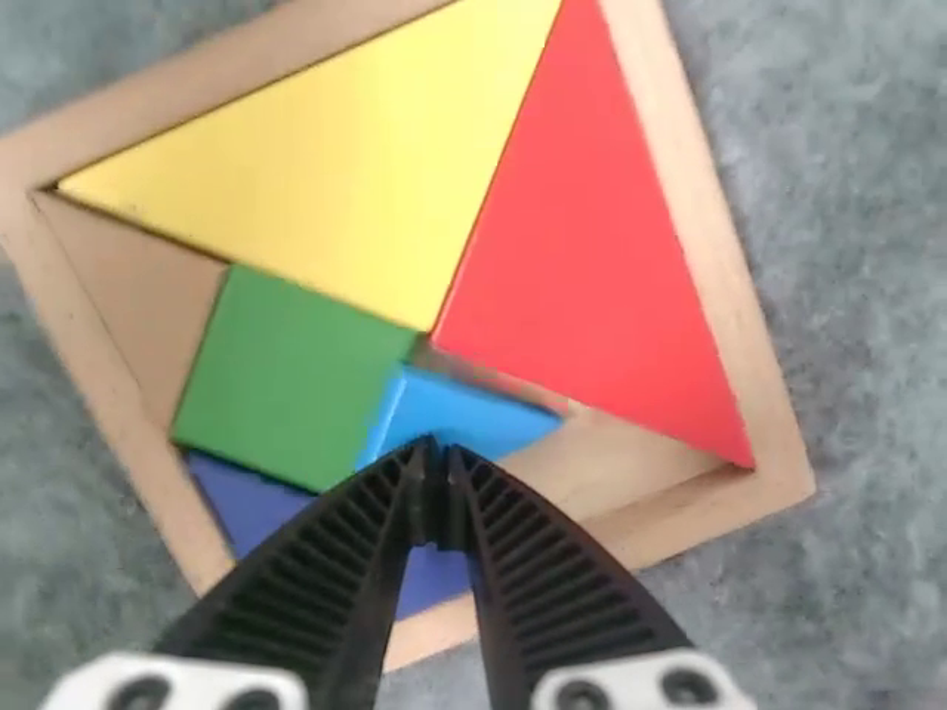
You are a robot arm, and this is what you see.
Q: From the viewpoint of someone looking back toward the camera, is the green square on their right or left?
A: Right
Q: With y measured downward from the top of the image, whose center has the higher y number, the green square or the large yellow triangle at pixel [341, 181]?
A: The green square
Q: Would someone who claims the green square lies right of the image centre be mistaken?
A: Yes
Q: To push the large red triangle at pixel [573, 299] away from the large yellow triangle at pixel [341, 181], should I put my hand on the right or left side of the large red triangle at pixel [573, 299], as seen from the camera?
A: Left
